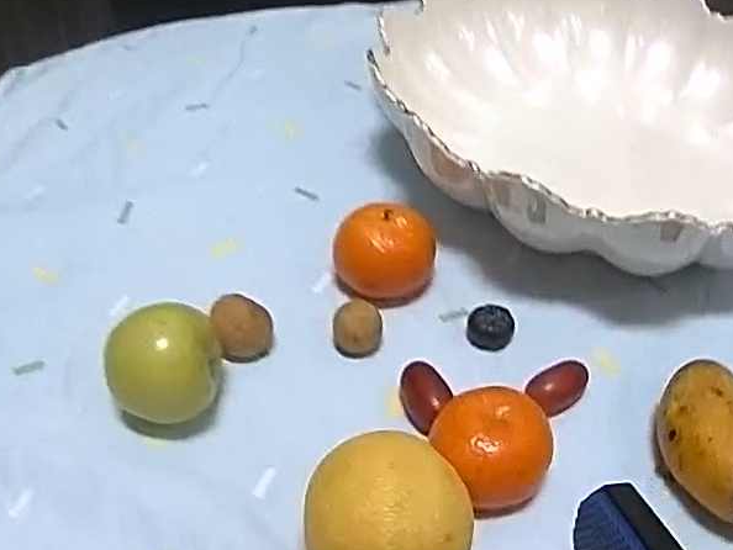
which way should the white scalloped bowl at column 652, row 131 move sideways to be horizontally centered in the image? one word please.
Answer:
left
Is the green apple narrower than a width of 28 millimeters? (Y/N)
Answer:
N
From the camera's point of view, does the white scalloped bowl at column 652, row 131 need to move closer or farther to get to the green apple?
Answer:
closer
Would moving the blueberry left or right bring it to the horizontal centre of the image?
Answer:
left
